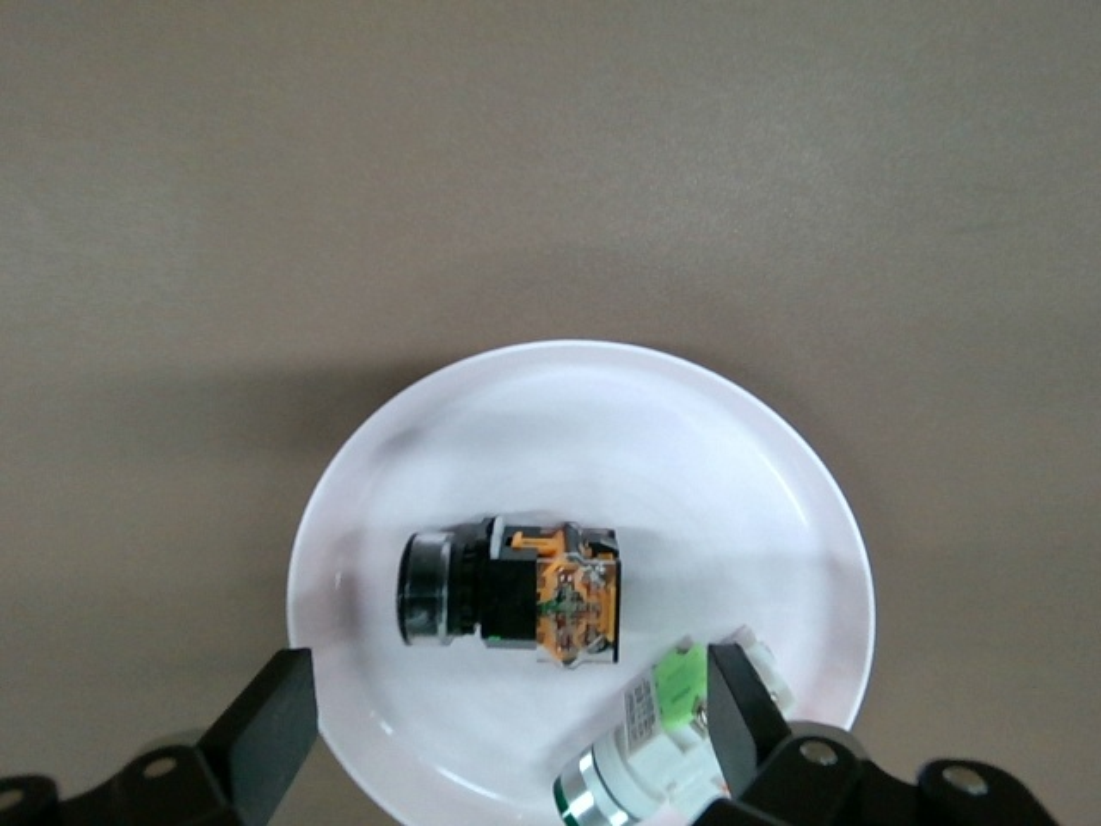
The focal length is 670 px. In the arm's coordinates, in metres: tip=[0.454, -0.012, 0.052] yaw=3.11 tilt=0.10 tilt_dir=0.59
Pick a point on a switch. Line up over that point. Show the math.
Switch: at (513, 594)
Where the gripper would land: (524, 602)
Gap right in the image ≈ -0.003 m
Gap up in the image ≈ 0.003 m
Image right, in the arm's axes = (cos(yaw), sin(yaw)) = (cos(3.11), sin(3.11)) = (-1.000, 0.032)
Image up, in the arm's axes = (-sin(yaw), cos(yaw)) = (-0.032, -1.000)
Move = gap right * image right + gap up * image up = -0.003 * (-1.000, 0.032) + 0.003 * (-0.032, -1.000) = (0.003, -0.003) m
New position = tip + move = (0.454, -0.012) + (0.003, -0.003) = (0.457, -0.015) m
Distance to move = sqrt(0.003^2 + (-0.003)^2) = 0.004 m
Already lined up (within 0.02 m)? 0.004 < 0.02, so yes
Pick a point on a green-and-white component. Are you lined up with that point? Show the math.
Green-and-white component: at (658, 745)
Where the gripper would land: (524, 602)
Gap right in the image ≈ 0.039 m
Gap up in the image ≈ -0.042 m
Image right, in the arm's axes = (cos(yaw), sin(yaw)) = (cos(3.11), sin(3.11)) = (-1.000, 0.032)
Image up, in the arm's axes = (-sin(yaw), cos(yaw)) = (-0.032, -1.000)
Move = gap right * image right + gap up * image up = 0.039 * (-1.000, 0.032) + (-0.042) * (-0.032, -1.000) = (-0.038, 0.043) m
New position = tip + move = (0.454, -0.012) + (-0.038, 0.043) = (0.416, 0.031) m
Distance to move = sqrt((-0.038)^2 + 0.043^2) = 0.057 m
Lined up (within 0.02 m)? 0.057 >= 0.02, so no
